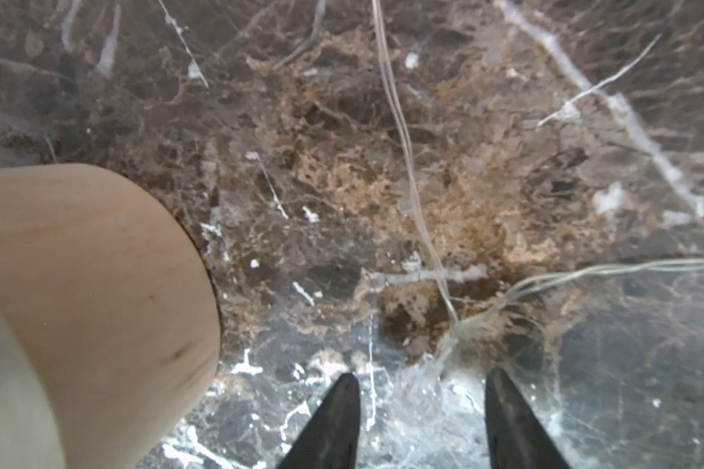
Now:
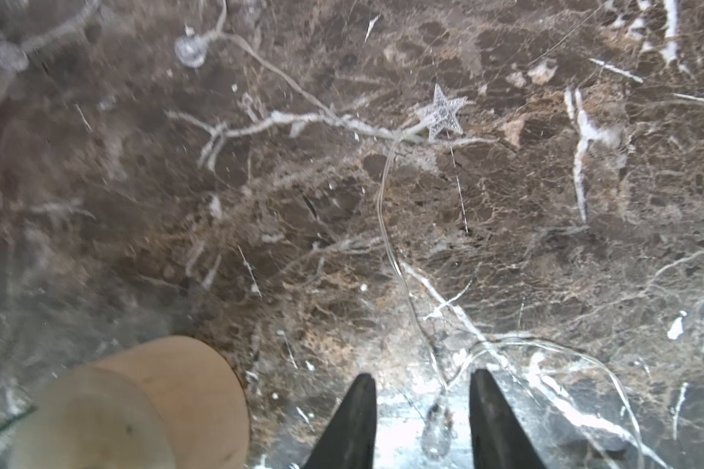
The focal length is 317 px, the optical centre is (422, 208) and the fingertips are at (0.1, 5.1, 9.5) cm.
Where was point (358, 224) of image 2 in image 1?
out of view
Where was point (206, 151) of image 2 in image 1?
out of view
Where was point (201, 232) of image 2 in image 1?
out of view
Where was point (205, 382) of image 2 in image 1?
[115, 233]
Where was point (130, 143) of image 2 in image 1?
out of view
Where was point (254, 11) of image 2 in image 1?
out of view
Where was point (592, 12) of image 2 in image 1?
out of view
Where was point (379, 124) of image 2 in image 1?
out of view
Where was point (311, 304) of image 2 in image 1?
[306, 99]
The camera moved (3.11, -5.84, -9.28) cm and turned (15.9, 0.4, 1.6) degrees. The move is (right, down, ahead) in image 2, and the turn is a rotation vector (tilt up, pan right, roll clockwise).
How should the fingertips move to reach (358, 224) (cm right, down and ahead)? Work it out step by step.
In image 1: out of view, so can't triangulate
Estimated depth: about 19.6 cm
Right of the camera = (x - centre x) * depth / focal length = (358 - 422) * 19.6 / 317 = -4.0 cm
Down from the camera = (y - centre y) * depth / focal length = (224 - 208) * 19.6 / 317 = 1.0 cm
Offset = (right, down, depth) - fingertips = (-4.0, 1.0, 19.6) - (0.1, 5.1, 9.5) = (-4.1, -4.1, 10.1) cm
Would closing now pinch that exact spot? no
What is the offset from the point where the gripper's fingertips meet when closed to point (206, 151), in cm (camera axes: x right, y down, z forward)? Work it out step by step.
In image 1: out of view, so can't triangulate
Estimated depth: about 21.7 cm
Right of the camera: about -14.8 cm
Down from the camera: about -3.6 cm
Offset = (right, down, depth) - fingertips = (-14.8, -3.6, 21.7) - (0.1, 5.1, 9.5) = (-14.9, -8.7, 12.2) cm
Would closing now pinch that exact spot? no
